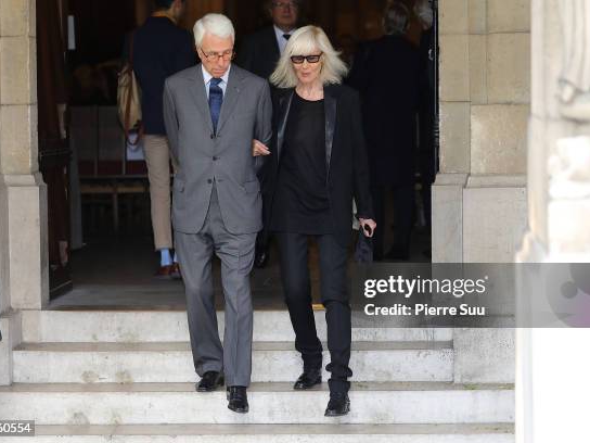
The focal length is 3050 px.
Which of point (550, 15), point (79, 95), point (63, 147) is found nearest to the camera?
point (550, 15)

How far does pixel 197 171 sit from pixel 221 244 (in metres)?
0.43

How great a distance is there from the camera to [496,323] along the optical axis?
17267mm

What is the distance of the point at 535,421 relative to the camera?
10.3 meters

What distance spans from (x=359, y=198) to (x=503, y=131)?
1.33 meters

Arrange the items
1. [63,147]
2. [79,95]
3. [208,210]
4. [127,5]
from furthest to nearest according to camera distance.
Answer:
[127,5], [79,95], [63,147], [208,210]

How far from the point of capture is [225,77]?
16562 millimetres

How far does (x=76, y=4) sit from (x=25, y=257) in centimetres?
1785

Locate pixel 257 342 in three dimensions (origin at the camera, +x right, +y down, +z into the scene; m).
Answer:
(-0.22, 0.71, 17.95)

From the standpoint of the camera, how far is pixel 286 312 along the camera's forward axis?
1809cm

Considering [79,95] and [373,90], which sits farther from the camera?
[79,95]

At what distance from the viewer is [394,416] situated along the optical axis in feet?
55.7

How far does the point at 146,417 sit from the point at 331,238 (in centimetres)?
162

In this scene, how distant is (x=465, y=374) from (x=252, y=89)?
82.2 inches

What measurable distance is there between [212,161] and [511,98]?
205 centimetres

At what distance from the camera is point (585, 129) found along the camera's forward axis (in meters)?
10.1

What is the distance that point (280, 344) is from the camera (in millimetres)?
17875

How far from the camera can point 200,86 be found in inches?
651

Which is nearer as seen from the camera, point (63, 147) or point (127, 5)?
point (63, 147)

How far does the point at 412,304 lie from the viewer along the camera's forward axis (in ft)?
61.1

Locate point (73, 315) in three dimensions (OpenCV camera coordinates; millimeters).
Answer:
(-1322, 559, 18202)

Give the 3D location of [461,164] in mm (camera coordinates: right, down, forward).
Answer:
(975, -333, 17876)

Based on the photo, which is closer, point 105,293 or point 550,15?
point 550,15
